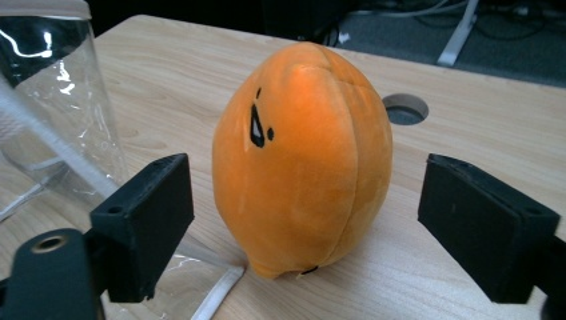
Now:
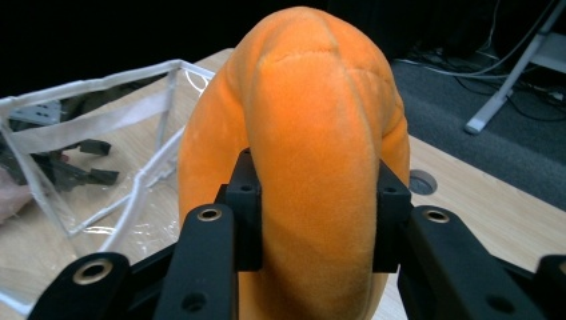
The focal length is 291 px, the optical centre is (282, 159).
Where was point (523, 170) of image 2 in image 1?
hidden
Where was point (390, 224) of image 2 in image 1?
on the gripper
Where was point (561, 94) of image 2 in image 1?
[526, 7]
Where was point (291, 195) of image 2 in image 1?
moved
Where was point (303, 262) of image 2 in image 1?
moved
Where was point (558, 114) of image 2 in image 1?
[527, 29]
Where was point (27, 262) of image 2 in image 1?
out of view
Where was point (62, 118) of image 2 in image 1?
out of view
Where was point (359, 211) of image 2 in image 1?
moved
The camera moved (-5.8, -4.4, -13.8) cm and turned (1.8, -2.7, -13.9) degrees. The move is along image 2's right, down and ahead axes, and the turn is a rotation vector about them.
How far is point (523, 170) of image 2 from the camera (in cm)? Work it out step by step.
Same point in image 1: hidden, so can't triangulate
Estimated depth ≈ 125.6 cm
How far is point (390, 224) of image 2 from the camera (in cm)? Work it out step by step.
Same point in image 1: it moves with the camera, so can't triangulate
Estimated depth ≈ 7.8 cm
